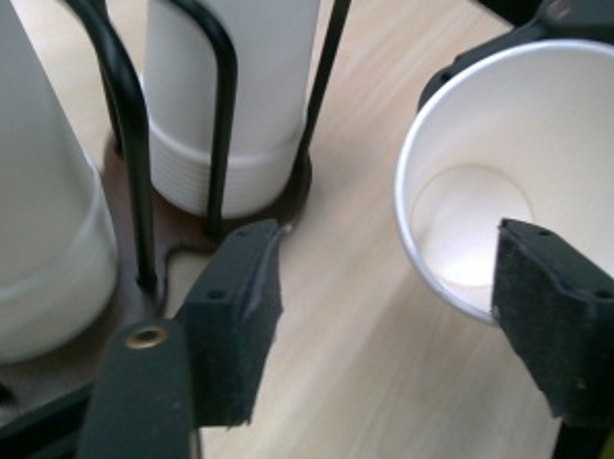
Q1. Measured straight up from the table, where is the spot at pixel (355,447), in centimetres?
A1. Its height is 0.0 cm.

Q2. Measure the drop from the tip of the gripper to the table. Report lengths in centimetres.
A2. I'd estimate 11.5 cm.

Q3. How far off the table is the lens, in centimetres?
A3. The camera is at 20.8 cm.

